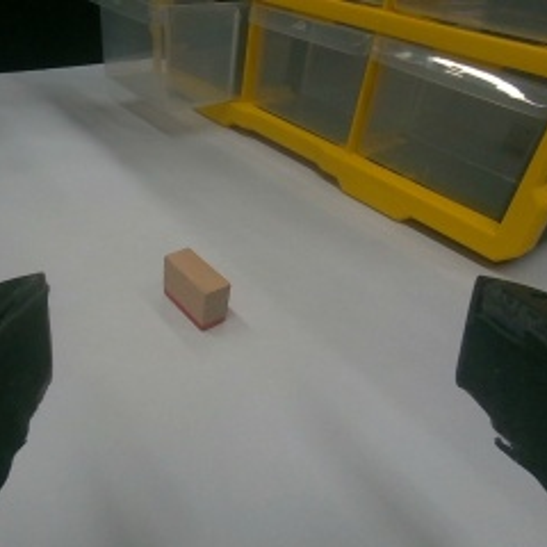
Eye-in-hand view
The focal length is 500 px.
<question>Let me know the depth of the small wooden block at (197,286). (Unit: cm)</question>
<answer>Looks like 22.8 centimetres.</answer>
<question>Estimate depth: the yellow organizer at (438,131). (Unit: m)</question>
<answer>Looks like 0.304 metres.</answer>
